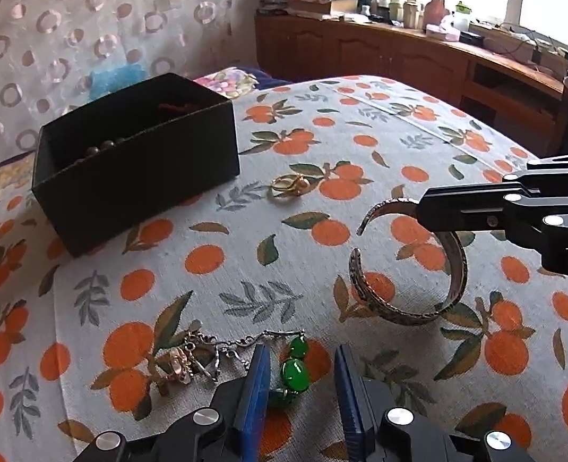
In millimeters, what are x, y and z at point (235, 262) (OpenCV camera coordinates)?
(-25, 16, 168)

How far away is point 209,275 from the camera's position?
0.16 metres

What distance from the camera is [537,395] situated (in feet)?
0.33

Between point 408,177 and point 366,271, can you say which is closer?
point 366,271

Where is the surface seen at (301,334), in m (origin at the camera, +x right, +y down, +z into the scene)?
(0.007, 0.044, 0.135)

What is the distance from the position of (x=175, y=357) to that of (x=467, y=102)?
1.40m

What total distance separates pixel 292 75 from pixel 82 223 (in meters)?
2.00

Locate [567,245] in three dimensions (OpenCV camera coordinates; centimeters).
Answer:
(9.0, 0.1, 7.5)

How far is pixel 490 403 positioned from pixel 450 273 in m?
0.07

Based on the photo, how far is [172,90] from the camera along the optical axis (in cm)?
26.1

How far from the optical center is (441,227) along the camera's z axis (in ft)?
0.46

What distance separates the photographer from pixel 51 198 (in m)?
0.15

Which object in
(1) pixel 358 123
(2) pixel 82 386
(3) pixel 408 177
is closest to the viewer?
(2) pixel 82 386

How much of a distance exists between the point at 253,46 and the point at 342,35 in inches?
32.86

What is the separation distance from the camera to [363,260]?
0.543 ft

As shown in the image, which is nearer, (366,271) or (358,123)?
(366,271)

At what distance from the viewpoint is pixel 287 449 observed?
9.9cm

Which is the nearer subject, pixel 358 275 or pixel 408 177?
pixel 358 275

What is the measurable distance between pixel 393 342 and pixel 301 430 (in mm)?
55

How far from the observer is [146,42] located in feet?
5.37

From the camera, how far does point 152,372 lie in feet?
0.40

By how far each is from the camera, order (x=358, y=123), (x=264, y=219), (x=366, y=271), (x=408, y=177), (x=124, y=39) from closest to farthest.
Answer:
(x=366, y=271) < (x=264, y=219) < (x=408, y=177) < (x=358, y=123) < (x=124, y=39)
